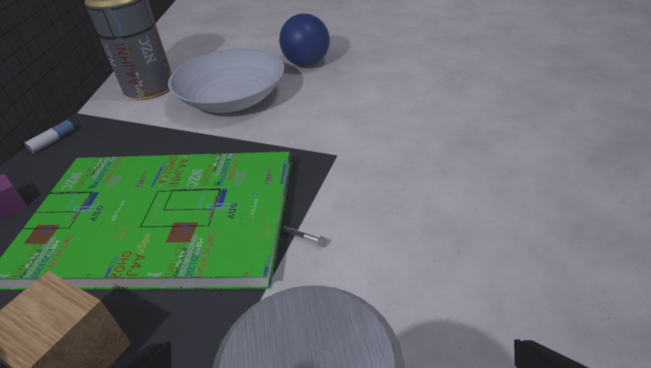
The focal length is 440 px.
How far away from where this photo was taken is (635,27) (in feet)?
1.995

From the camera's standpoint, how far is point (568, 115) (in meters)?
0.461

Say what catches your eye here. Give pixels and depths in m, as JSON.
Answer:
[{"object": "bowl", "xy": [226, 79], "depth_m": 0.565}, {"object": "cube", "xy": [9, 198], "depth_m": 0.397}, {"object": "bolt", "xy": [306, 236], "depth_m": 0.350}, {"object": "battery", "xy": [49, 136], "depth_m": 0.481}, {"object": "block", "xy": [58, 328], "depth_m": 0.250}, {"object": "can", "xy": [132, 46], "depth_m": 0.504}]

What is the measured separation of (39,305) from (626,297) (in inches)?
14.94

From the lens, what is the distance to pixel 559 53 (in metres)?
0.568

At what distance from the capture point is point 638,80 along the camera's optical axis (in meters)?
0.503

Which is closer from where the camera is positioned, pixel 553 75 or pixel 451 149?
pixel 451 149

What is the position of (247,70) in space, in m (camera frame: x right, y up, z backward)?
(-0.101, 0.148, -0.566)

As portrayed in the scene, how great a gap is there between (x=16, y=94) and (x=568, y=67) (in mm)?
983

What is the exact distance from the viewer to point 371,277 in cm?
32.4

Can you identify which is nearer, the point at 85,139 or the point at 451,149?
the point at 451,149

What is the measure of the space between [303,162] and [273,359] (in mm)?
280

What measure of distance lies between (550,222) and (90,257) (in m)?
0.364

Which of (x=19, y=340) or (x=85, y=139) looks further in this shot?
(x=85, y=139)

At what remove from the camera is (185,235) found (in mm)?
347

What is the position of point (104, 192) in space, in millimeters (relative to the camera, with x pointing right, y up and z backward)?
(-200, -8, -394)

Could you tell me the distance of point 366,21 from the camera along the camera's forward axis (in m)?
0.695

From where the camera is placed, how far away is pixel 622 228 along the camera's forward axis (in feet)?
1.121
